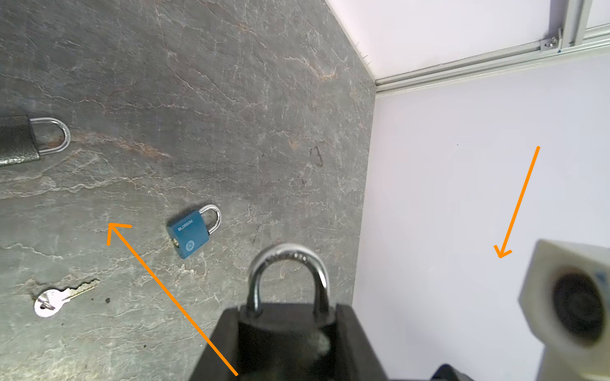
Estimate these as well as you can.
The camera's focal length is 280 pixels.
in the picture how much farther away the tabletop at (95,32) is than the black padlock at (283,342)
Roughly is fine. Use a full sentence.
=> The additional distance from the camera to the tabletop at (95,32), beyond the black padlock at (283,342), is 5 inches.
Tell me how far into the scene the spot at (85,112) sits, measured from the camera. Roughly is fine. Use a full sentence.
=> The spot at (85,112) sits 8 inches from the camera.
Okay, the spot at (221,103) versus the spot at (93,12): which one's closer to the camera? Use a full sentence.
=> Comparing how far the spot at (221,103) and the spot at (93,12) are from the camera, the nearer is the spot at (93,12).
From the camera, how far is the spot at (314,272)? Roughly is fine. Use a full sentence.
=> From where the picture was taken, the spot at (314,272) is about 4 inches away.
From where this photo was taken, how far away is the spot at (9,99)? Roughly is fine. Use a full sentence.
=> The distance from the camera to the spot at (9,99) comes out to 7 inches.
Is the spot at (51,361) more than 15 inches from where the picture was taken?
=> nope
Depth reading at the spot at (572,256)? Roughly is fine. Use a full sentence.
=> From the viewpoint of this photo, the spot at (572,256) is 4 inches away.
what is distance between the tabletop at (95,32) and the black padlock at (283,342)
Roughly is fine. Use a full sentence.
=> The Euclidean distance from the tabletop at (95,32) to the black padlock at (283,342) measures 11 inches.
